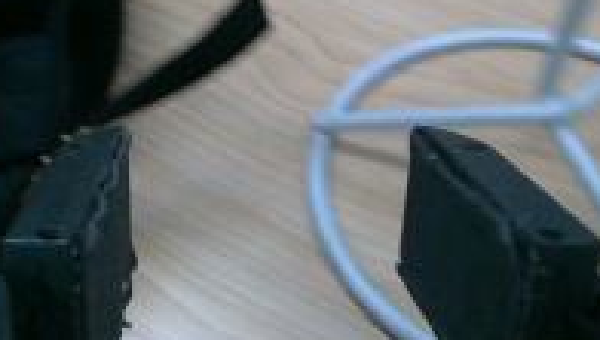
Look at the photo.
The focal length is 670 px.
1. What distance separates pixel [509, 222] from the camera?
80 millimeters.
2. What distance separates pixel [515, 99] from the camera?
234 millimeters.
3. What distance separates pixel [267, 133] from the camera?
226 millimeters.
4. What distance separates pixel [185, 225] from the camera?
202 millimeters.
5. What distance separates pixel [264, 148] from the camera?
222 millimeters.
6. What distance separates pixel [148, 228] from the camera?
202 millimeters.
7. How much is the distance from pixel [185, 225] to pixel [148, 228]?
11 millimeters.
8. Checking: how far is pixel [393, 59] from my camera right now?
242 millimeters.
